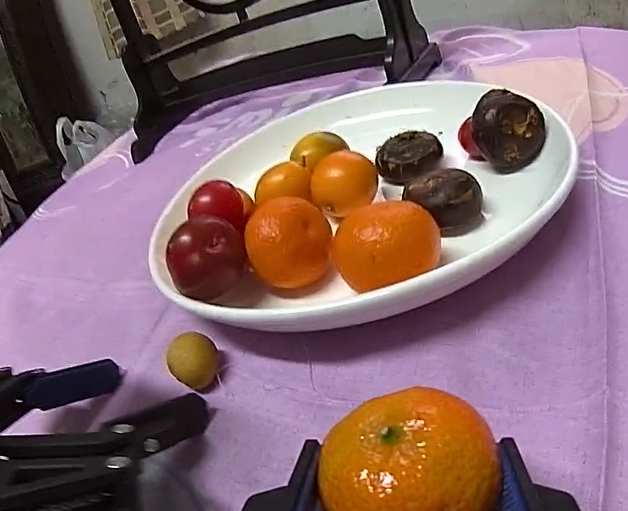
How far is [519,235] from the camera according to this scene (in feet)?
0.562

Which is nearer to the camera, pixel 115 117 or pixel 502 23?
pixel 502 23

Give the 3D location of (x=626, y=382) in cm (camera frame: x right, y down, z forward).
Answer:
(10.8, 4.2, 13.5)

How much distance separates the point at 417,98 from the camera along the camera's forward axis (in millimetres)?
345

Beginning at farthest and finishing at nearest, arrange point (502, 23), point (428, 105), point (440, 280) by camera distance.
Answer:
point (502, 23), point (428, 105), point (440, 280)

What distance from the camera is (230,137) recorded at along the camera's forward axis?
0.451 m

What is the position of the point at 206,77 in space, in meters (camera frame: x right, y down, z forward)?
(-0.139, -0.220, 0.549)

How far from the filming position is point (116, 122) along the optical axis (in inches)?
60.14

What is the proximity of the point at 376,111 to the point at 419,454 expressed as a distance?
0.311 metres

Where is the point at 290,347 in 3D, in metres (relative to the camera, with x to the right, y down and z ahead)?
(-0.011, 0.042, 0.217)

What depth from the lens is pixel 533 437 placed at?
0.454 ft

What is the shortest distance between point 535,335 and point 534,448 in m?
0.051

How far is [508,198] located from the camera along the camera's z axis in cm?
24.0

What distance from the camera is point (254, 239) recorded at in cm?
22.0

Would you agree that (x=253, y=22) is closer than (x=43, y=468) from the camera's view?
No

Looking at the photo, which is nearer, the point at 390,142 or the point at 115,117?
the point at 390,142

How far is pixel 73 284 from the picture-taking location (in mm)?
358

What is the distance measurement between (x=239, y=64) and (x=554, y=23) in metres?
0.714

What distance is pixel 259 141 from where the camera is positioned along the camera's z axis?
14.48 inches

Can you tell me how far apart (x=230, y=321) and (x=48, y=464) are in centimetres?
9.5

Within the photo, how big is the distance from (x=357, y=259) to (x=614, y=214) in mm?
130

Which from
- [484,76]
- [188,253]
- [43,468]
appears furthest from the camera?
[484,76]

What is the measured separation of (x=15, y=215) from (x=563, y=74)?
2.129m
